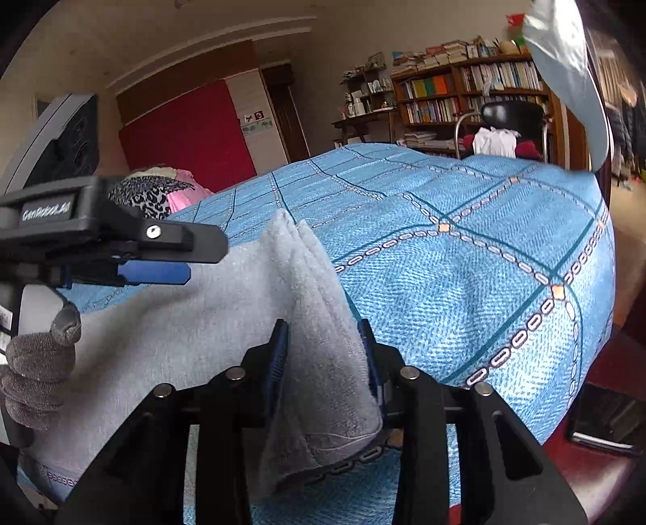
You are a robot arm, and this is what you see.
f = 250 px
Out of point (240, 261) and point (222, 81), closest to the camera is point (240, 261).
The camera is separated from point (436, 361) by 4.7 inches.
The nearer to the camera, of point (282, 333) and point (395, 250), is point (282, 333).
From where the picture was taken, point (126, 142) is about 100.1 inches away.
In this image, the depth of point (406, 113) is roughly 83.6 inches.
